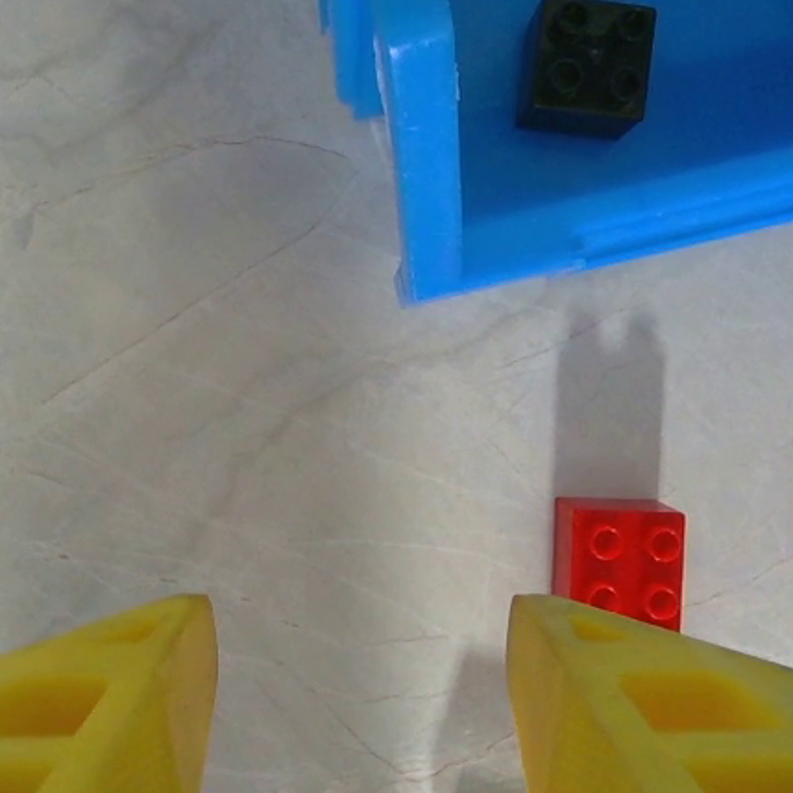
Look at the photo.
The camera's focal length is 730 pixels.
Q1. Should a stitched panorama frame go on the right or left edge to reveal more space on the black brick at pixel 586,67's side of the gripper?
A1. Right

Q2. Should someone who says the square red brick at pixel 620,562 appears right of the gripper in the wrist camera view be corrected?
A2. No

